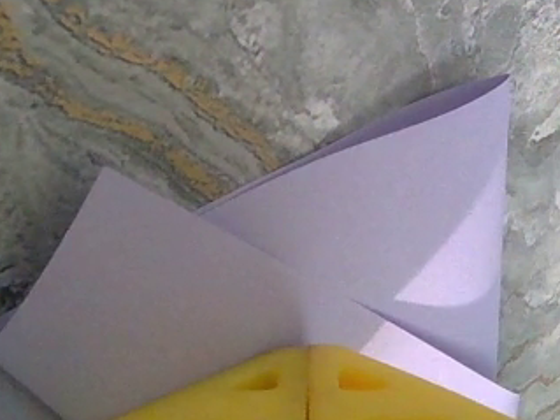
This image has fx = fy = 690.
The spot at pixel (269, 92) lies at roughly 7.8 cm from the camera.
Between the spot at pixel (0, 348) and the spot at pixel (362, 118), the greater distance from the camera belongs to the spot at pixel (362, 118).
Taking depth into account, the spot at pixel (358, 311) and the spot at pixel (367, 27) are 4.0 cm apart.
The z-distance from the camera to the spot at pixel (367, 27) is 8.6 cm.
